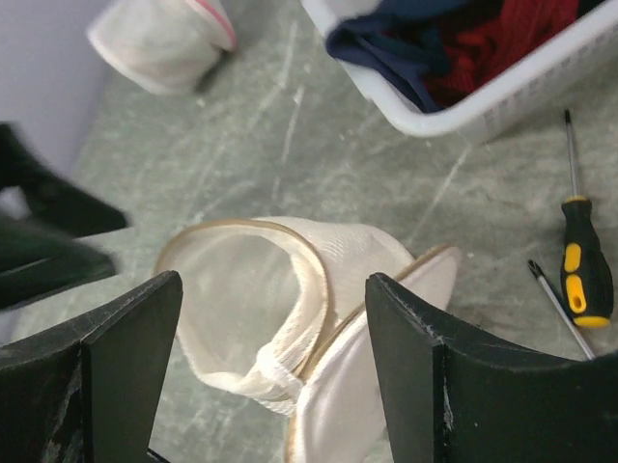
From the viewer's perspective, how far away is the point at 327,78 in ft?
1.530

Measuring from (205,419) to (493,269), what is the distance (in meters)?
0.306

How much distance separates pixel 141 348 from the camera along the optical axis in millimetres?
108

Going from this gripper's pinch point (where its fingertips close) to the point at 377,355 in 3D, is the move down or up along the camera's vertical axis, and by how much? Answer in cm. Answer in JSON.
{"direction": "down", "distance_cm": 2.0}

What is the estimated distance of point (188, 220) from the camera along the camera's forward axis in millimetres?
524

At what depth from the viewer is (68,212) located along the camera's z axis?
32.0cm

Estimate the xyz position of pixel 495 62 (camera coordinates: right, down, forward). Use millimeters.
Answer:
(136, -124, 311)

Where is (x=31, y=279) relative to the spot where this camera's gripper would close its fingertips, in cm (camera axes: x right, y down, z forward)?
(-15.8, 1.1, 9.9)

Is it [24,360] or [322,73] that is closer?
[24,360]

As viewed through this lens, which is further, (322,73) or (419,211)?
(322,73)

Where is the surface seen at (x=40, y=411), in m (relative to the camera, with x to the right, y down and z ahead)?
(-0.043, 0.029, 0.064)

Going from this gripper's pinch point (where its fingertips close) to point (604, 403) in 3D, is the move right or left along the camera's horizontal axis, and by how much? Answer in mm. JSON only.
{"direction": "right", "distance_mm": 43}

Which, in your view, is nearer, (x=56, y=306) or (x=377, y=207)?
(x=377, y=207)

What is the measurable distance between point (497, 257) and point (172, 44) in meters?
0.444

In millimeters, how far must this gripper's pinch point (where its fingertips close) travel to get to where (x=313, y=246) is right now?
89

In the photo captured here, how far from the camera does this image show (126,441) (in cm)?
9.8

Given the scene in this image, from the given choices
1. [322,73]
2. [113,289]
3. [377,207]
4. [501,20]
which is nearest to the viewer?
[501,20]

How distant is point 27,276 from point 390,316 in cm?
23.5

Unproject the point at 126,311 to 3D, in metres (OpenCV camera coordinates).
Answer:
(-0.045, 0.020, 0.101)

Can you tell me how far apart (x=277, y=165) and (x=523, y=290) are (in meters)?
0.276

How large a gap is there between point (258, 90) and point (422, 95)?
0.937 feet

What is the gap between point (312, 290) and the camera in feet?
0.706

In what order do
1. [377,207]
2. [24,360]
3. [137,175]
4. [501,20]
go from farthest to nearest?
1. [137,175]
2. [377,207]
3. [501,20]
4. [24,360]

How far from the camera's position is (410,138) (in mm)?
386

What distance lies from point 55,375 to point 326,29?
1.087 ft

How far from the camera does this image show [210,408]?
414 mm

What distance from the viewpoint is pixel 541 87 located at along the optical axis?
11.56 inches
